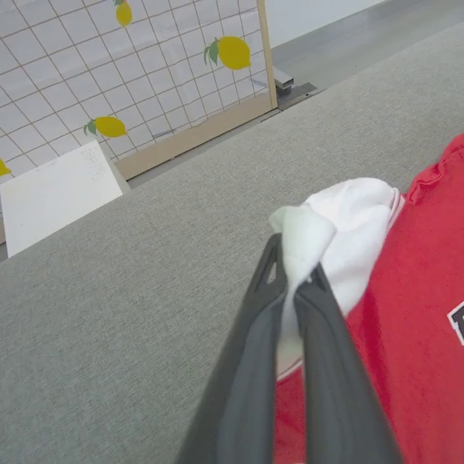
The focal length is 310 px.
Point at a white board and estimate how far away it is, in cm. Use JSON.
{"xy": [59, 193], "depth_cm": 62.6}
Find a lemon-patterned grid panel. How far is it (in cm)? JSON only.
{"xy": [28, 77], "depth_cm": 56.2}
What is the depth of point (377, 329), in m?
0.193
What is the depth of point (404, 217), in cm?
23.9
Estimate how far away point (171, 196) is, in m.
0.290
